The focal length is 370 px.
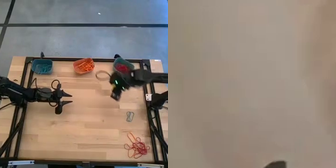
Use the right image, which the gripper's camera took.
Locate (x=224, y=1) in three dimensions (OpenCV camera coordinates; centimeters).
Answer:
(-1.8, -5.7, 27.6)

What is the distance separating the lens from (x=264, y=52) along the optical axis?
26.8cm

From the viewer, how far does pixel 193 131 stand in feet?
0.888

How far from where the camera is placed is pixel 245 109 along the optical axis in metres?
0.266

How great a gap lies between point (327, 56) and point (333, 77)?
1.5 cm

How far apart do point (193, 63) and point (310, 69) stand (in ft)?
0.268

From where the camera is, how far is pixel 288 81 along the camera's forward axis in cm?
26.3

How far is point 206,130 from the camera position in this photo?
26.9 cm

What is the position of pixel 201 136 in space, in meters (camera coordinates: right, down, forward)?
(-0.034, 0.037, 0.269)

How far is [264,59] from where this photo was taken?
26.8 centimetres

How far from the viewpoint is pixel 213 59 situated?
273 mm

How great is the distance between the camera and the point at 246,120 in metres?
0.265

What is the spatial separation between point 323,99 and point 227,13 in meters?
0.091

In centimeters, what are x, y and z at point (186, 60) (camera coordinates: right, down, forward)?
(-4.4, -1.6, 27.6)

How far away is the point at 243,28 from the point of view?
272 mm
